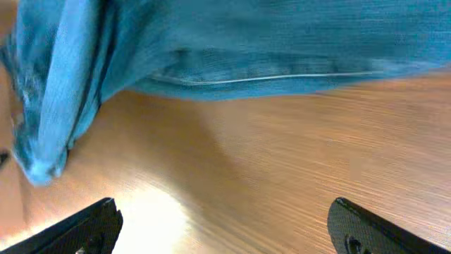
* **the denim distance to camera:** 21.7 centimetres
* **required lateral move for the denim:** Left
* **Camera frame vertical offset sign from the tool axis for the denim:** Up
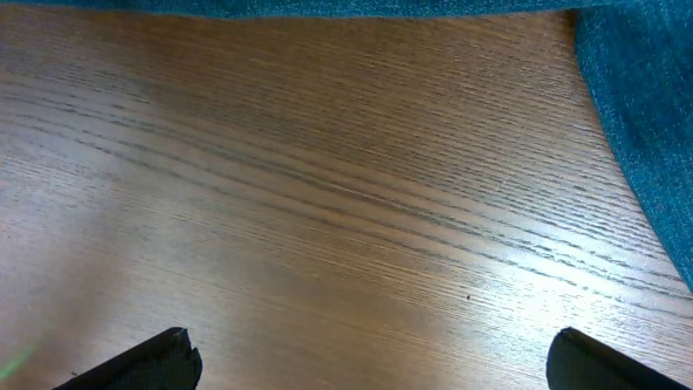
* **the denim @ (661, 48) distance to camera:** 12.9 centimetres
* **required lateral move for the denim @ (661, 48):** Right
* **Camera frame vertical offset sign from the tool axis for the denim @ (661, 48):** Up
